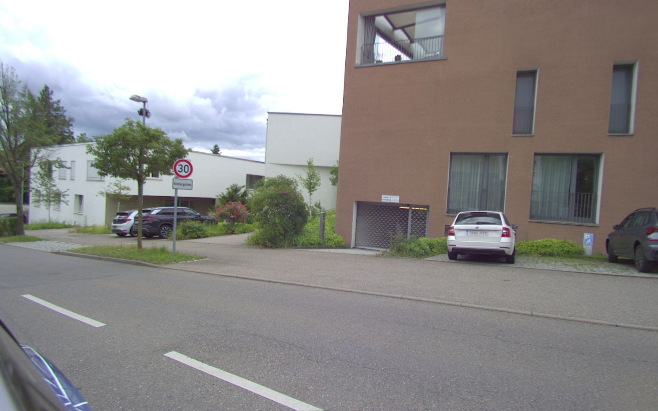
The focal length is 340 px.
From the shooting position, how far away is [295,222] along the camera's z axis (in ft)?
45.4

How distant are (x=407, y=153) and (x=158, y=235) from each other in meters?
13.3

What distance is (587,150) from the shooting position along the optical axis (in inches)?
497

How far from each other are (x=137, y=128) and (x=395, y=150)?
1024 cm

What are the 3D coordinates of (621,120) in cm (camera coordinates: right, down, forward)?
(1106, -303, 1269)

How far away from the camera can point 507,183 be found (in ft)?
44.7

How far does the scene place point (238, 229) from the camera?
1985 cm

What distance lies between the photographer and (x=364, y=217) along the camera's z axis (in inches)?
688

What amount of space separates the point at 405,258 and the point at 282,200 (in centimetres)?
550

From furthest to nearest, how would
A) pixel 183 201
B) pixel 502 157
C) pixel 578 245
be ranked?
pixel 183 201 → pixel 502 157 → pixel 578 245

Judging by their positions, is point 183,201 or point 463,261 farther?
point 183,201

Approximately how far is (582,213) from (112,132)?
1701 centimetres

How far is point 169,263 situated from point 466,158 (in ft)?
40.2

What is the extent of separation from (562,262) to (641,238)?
221cm

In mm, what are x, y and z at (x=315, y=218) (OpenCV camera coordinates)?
(-365, 576, 14683)

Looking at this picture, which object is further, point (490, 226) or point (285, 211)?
point (285, 211)

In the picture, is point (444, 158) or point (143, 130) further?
point (444, 158)

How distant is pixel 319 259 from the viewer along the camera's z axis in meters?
10.2

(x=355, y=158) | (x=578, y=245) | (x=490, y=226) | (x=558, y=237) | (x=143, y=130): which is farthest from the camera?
(x=355, y=158)

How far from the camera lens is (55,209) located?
3854 cm

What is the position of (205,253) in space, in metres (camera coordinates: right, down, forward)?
(-4.32, 1.72, 12.43)

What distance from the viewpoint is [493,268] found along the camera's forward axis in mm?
8542

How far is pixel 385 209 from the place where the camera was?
18.9 m
